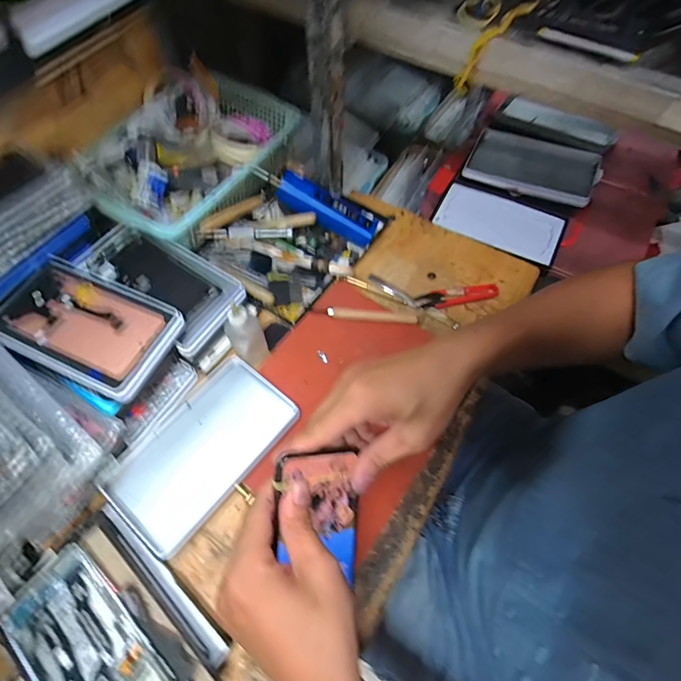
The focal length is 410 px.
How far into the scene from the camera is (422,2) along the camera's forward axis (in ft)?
1.239

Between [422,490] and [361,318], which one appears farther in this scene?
[361,318]

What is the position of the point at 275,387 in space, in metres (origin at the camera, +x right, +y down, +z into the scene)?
(-0.070, 0.051, 0.439)

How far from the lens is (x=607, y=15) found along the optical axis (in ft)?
1.141

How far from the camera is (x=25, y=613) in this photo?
33.2 cm

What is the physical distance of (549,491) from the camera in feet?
1.165

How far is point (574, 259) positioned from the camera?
58.0cm

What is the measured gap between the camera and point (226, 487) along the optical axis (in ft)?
1.344

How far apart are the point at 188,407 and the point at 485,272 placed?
39.7cm

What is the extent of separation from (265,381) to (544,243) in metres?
0.413

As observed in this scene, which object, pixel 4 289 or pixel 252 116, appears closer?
pixel 4 289

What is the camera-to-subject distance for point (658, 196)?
0.568 metres

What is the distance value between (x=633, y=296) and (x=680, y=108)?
0.148 meters

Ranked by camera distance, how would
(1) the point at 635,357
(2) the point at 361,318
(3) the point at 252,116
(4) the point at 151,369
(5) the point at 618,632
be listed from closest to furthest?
(5) the point at 618,632 → (1) the point at 635,357 → (4) the point at 151,369 → (2) the point at 361,318 → (3) the point at 252,116

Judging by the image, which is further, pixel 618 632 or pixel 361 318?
pixel 361 318

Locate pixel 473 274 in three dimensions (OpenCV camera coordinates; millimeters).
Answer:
(170, -84, 521)

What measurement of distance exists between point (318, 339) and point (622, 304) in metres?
0.296

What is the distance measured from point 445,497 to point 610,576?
257mm

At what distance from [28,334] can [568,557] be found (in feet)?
1.738

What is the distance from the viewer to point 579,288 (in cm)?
36.2

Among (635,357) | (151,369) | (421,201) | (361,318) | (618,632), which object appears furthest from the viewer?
(421,201)

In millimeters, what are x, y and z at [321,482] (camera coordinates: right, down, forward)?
(-14, 108, 312)

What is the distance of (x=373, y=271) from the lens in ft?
1.730
